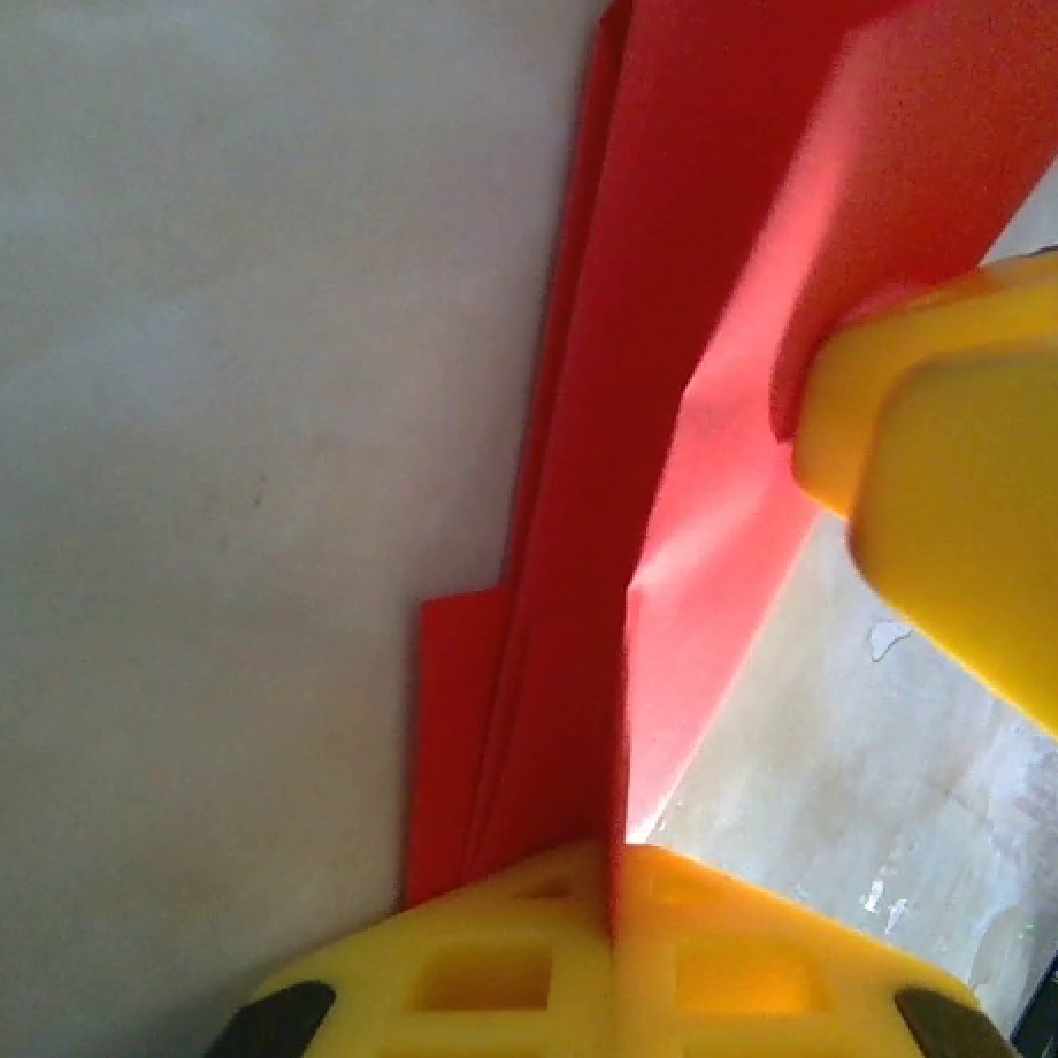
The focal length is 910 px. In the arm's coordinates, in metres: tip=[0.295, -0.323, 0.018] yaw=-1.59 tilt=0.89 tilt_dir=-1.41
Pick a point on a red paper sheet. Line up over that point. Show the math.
Red paper sheet: at (792, 166)
Going straight down, the gripper lands at: (586, 875)
Error right in the image ≈ 0.009 m
Error up in the image ≈ 0.069 m
Image right, in the arm's axes = (cos(yaw), sin(yaw)) = (cos(-1.59), sin(-1.59)) = (-0.019, -1.000)
Image up, in the arm's axes = (-sin(yaw), cos(yaw)) = (1.000, -0.019)
Move = error right × image right + error up × image up = 0.009 × (-0.019, -1.000) + 0.069 × (1.000, -0.019) = (0.069, -0.010) m
Target = tip + move = (0.295, -0.323) + (0.069, -0.010) = (0.364, -0.333) m
Length of the move = √(0.069² + (-0.010)²) = 0.070 m
Lined up before the move (within 0.02 m)? 0.070 ≥ 0.02, so no
